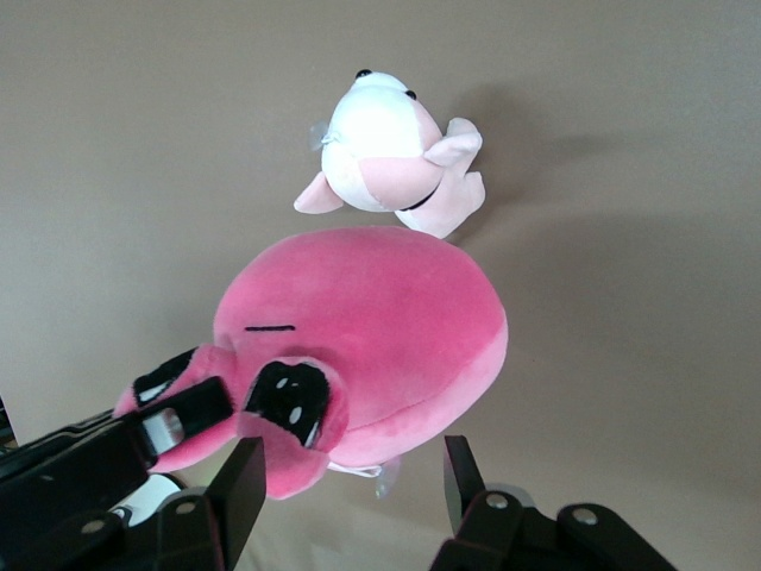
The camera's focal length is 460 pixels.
the plush toy @ (x=389, y=161) in-plane fingertip correction: right 2 centimeters / up 13 centimeters
the plush toy @ (x=389, y=161) approach depth from the fingertips: 21 centimeters
